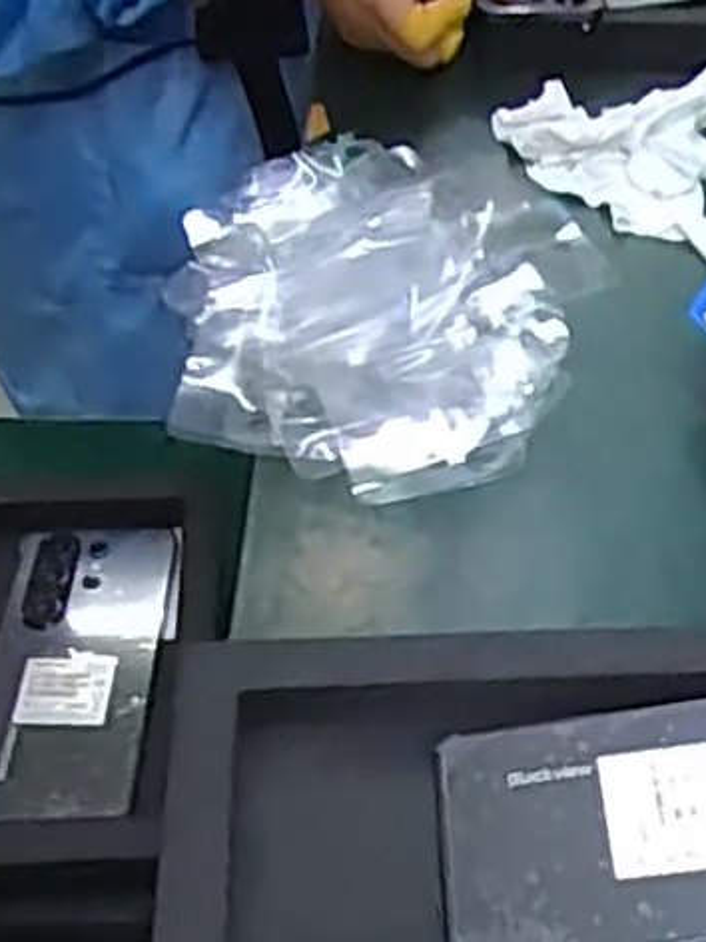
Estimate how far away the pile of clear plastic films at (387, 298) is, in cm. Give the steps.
Edges: (168, 282), (608, 282)
Physical span ~ 20.0 cm
Apparent span = 608 - 168 = 440 px
Focal length ~ 1250 px
Distance = focal length * physical span / apparent span = 1250 * 20.0 / 440 = 56.8 cm
